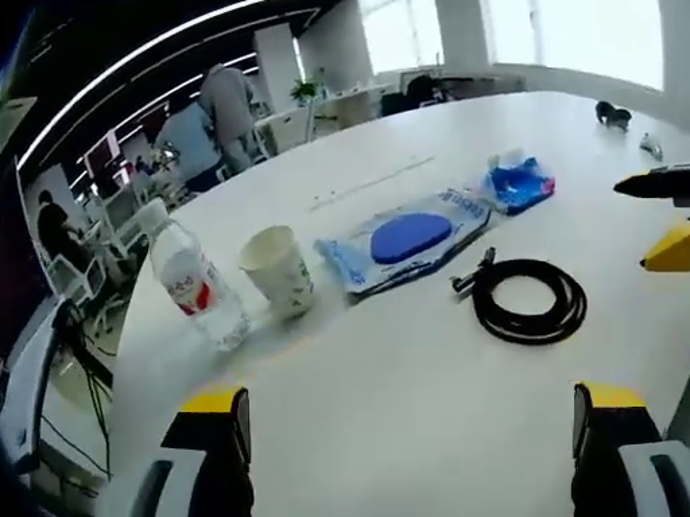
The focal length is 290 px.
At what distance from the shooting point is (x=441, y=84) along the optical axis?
227.7 cm

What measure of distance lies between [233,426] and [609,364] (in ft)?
0.857

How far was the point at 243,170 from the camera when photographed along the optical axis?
8.282 ft

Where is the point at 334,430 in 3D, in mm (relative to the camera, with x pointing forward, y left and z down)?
(194, 13, 132)

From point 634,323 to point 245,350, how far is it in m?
0.399

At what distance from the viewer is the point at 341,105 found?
333.8 centimetres

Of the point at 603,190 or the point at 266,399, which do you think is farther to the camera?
the point at 603,190

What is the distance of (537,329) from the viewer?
0.639 ft

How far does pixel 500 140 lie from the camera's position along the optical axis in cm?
58.5

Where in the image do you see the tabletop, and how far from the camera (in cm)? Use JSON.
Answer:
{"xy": [388, 383], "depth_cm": 21.4}

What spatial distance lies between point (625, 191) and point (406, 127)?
0.786 metres

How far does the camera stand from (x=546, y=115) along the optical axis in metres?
0.747

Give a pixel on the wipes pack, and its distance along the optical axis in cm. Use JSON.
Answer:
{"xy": [404, 240], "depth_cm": 33.7}

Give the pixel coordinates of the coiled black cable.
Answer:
(528, 300)

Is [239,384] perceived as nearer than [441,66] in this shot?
Yes

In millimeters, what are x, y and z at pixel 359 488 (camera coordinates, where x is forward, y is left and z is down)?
(152, -1, 158)

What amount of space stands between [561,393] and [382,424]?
141 millimetres

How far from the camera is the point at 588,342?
0.553 ft

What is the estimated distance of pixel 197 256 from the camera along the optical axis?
254 mm

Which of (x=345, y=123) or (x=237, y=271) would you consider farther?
(x=345, y=123)
